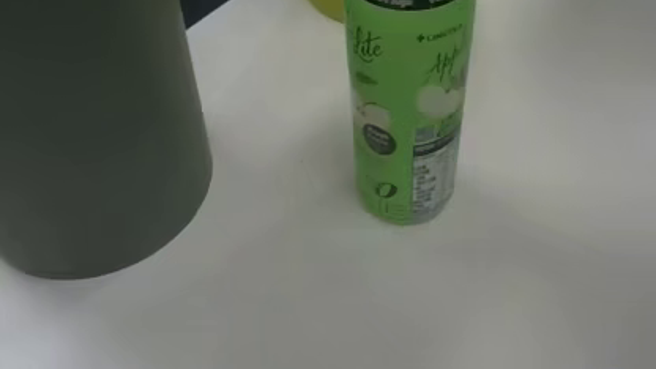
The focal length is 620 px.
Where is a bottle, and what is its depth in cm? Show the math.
Position in the image: (409, 14)
Edge pixels: (347, 42), (469, 42)
Span in the image = 469 - 347 = 122 px
Actual span ≈ 5.8 cm
Depth = focal length * actual span / span in the image = 620 * 5.8 / 122 = 29.5 cm
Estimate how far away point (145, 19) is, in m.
0.291
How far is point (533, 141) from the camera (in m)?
0.440
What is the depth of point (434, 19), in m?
0.273
